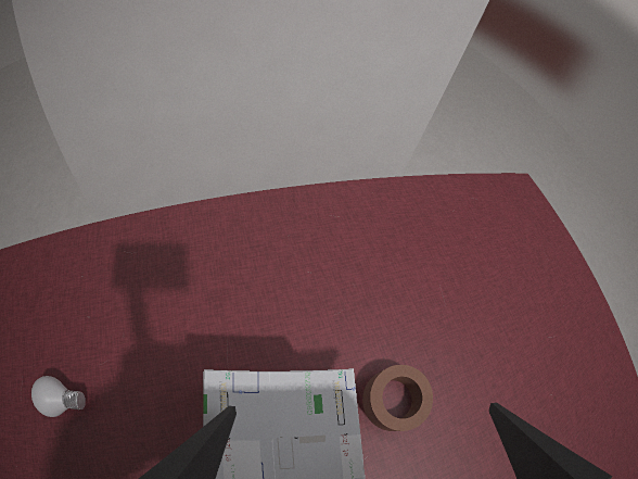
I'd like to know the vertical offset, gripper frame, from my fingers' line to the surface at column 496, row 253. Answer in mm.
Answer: 31 up
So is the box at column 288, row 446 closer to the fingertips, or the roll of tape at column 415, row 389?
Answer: box
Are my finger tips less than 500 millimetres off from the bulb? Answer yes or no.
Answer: Yes.
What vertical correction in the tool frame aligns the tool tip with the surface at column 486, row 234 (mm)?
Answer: 52 up
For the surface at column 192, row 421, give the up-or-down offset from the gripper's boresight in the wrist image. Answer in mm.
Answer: 62 down
